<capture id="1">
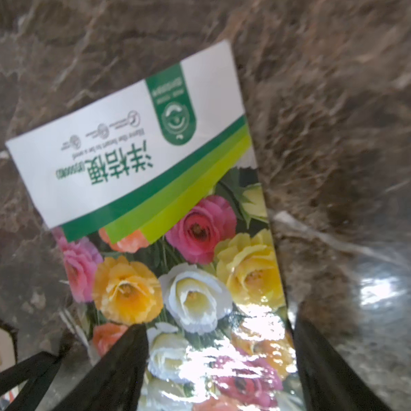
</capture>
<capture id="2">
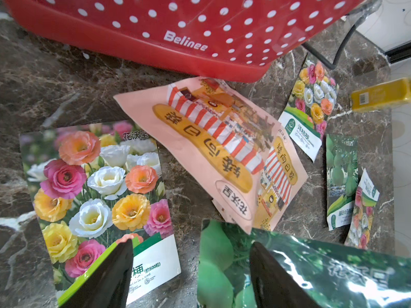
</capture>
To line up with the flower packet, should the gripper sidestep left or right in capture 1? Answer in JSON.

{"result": "left"}

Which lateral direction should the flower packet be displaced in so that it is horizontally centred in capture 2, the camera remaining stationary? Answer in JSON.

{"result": "right"}

